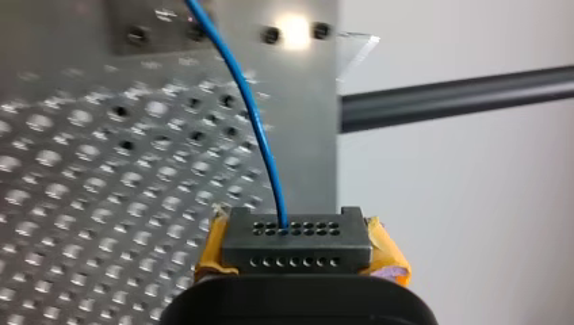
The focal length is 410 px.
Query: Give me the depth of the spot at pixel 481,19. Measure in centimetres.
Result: Somewhere near 31.7cm.
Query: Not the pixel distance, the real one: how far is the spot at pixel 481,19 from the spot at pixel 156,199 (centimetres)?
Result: Approximately 27.5cm.
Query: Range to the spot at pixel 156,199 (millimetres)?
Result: It's 251mm away.
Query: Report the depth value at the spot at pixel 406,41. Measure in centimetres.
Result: Looks like 30.3cm.
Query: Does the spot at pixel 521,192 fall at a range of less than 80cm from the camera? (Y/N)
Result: Y
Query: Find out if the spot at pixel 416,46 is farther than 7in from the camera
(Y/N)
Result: Y
